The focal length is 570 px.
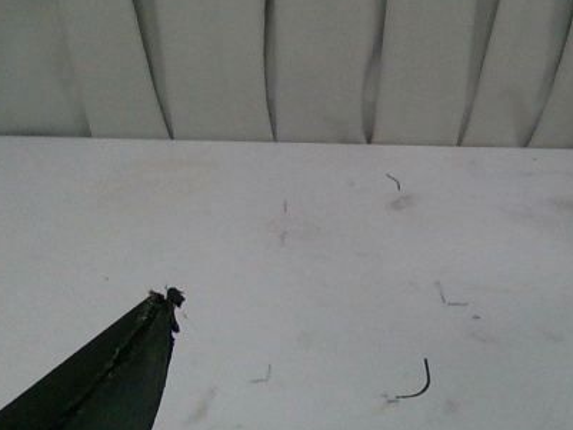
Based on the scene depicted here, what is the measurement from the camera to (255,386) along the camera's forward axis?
40.4cm

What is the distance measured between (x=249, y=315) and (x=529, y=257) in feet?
0.849

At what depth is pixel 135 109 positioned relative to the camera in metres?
0.665

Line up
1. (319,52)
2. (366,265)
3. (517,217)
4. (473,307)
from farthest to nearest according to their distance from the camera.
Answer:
(319,52), (517,217), (366,265), (473,307)

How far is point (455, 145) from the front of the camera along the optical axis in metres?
0.673

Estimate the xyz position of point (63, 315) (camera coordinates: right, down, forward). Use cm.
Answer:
(-17.2, 7.7, 47.0)

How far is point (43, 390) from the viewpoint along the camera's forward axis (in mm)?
78

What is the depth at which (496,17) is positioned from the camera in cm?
55.5

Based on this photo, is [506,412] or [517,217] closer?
[506,412]

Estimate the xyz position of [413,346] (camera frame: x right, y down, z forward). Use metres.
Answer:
(0.096, 0.099, 0.427)

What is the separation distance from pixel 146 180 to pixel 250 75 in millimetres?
160

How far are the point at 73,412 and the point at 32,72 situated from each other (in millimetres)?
657

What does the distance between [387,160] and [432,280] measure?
0.206 metres

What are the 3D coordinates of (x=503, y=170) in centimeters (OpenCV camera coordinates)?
(25.0, -5.0, 63.2)

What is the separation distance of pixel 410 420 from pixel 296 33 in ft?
1.297

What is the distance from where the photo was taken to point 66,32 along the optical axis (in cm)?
60.0

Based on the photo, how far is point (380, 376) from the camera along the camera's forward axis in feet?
1.332

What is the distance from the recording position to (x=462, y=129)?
665 millimetres

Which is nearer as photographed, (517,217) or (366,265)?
(366,265)

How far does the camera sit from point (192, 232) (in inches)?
21.83

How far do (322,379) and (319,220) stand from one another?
192 mm

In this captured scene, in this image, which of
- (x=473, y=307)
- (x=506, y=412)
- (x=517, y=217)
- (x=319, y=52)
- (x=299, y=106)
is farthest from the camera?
(x=299, y=106)

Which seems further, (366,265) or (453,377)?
(366,265)
